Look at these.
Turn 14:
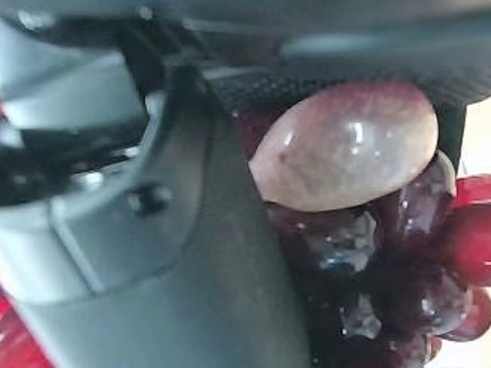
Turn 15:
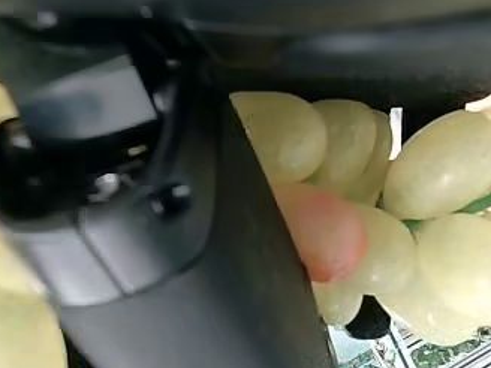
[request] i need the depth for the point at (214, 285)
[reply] approximately 0.060 m
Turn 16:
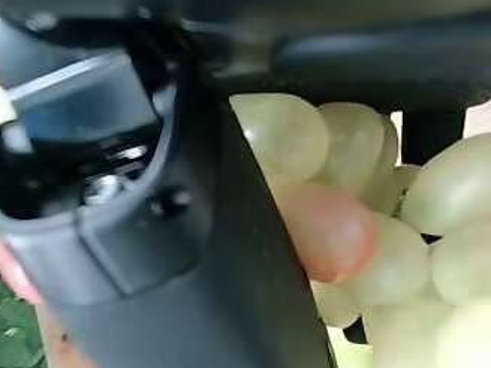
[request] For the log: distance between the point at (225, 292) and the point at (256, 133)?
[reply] approximately 0.039 m
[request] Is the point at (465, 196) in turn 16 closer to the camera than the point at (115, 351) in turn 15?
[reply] no
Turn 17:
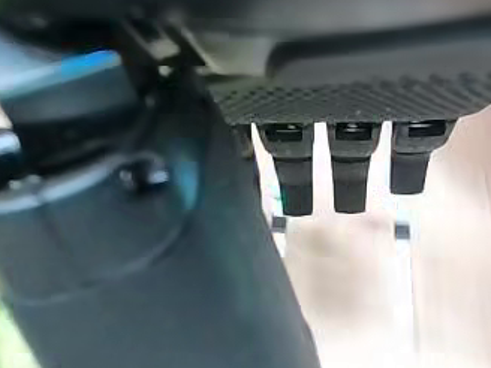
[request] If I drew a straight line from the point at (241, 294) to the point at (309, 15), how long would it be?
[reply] approximately 0.037 m
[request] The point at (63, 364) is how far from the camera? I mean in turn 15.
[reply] approximately 0.093 m
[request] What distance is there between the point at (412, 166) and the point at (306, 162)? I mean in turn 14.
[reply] approximately 0.018 m
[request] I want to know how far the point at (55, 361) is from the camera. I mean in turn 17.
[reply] approximately 0.061 m
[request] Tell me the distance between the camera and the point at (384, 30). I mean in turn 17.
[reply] approximately 0.051 m
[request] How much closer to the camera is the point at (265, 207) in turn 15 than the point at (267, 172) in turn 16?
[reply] 0.026 m
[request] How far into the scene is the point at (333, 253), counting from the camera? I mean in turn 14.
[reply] approximately 0.081 m
